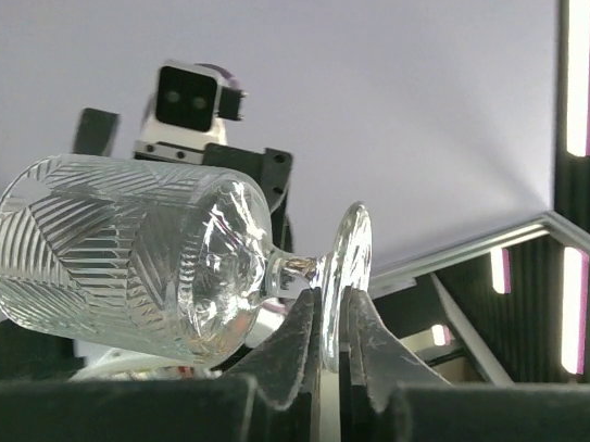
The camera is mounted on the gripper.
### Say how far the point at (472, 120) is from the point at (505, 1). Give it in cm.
19.3cm

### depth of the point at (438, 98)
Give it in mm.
786mm

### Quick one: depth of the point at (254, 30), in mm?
713mm

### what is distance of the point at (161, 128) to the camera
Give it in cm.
34.0cm

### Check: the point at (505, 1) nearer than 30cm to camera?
no

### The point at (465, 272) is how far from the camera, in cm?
410.5cm

